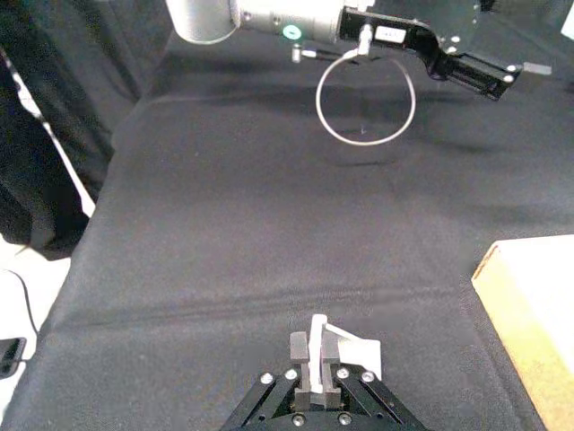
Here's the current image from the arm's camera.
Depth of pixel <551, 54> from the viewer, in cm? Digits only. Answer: 47.3
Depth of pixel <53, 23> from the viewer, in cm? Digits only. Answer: 72.7
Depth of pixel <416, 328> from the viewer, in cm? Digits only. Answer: 21.3
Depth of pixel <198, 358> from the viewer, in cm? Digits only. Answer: 20.3
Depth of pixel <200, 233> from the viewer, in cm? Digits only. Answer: 26.5
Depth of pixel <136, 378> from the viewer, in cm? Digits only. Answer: 19.5
